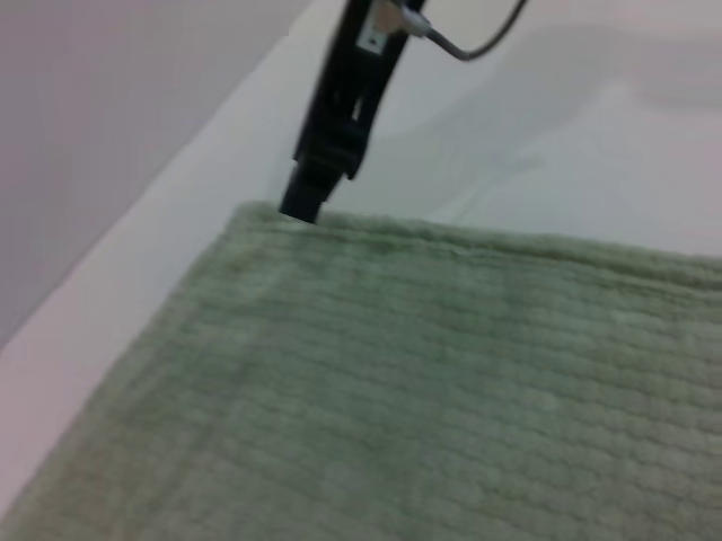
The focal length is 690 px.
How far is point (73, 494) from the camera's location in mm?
310

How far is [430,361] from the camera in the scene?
0.964 feet

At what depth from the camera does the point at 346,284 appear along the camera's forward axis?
1.108 ft

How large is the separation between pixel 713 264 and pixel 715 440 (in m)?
0.07

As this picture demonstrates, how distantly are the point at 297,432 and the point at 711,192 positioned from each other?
0.681 ft

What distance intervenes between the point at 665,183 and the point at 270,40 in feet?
1.10

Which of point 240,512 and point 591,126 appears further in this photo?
point 591,126

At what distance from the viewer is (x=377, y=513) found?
258 millimetres

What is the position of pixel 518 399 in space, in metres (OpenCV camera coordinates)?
(0.064, 0.049, 0.268)

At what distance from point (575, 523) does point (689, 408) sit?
0.189 ft

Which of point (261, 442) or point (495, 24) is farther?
point (495, 24)

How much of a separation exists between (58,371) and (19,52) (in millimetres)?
171

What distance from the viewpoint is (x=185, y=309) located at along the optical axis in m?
0.36

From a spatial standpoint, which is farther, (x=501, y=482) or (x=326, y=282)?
(x=326, y=282)

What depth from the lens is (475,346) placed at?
29.0cm

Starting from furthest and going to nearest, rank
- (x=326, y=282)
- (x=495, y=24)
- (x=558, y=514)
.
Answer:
(x=495, y=24) > (x=326, y=282) > (x=558, y=514)

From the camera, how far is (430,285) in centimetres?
31.9

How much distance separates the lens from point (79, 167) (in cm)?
41.8

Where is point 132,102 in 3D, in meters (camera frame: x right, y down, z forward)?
(-0.139, -0.109, 0.438)

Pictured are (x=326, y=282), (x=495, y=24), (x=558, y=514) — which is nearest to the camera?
(x=558, y=514)

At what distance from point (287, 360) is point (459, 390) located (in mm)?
84

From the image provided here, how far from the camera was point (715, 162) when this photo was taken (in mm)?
313

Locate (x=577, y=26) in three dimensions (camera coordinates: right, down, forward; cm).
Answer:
(13.5, -14.9, 41.7)
